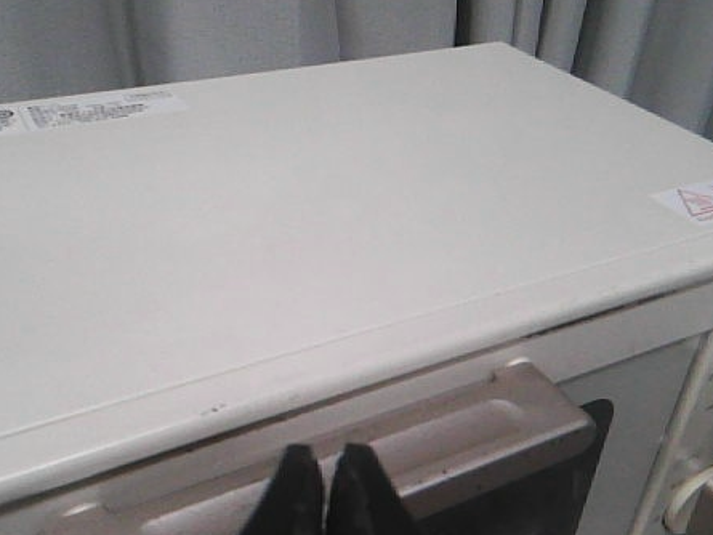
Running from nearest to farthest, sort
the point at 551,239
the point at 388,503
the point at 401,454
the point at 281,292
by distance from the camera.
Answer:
1. the point at 388,503
2. the point at 401,454
3. the point at 281,292
4. the point at 551,239

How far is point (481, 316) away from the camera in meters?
0.211

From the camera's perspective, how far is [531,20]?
22.98 inches

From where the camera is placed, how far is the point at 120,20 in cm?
46.4

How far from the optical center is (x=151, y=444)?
167 mm

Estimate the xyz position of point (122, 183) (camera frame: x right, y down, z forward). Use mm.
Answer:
(-78, -28, 262)

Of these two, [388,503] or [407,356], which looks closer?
[388,503]

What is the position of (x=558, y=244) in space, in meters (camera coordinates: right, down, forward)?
(0.062, -0.007, 0.245)

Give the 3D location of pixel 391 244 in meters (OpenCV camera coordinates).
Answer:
(0.011, -0.007, 0.239)

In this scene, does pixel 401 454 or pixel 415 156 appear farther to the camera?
pixel 415 156

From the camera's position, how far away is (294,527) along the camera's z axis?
86 millimetres

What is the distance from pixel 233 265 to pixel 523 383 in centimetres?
8.6

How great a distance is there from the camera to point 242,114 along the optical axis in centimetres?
32.0

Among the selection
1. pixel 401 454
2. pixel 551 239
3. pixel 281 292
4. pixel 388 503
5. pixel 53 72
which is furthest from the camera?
pixel 53 72

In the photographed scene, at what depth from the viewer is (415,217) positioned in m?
0.255

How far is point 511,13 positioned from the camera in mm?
569

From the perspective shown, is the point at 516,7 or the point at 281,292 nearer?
the point at 281,292

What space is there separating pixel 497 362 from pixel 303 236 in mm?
70

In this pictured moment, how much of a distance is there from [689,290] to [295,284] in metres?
0.121

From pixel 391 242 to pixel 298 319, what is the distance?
0.162ft

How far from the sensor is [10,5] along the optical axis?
0.405 meters

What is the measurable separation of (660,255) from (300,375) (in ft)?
0.401

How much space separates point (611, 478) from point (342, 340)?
0.142 meters
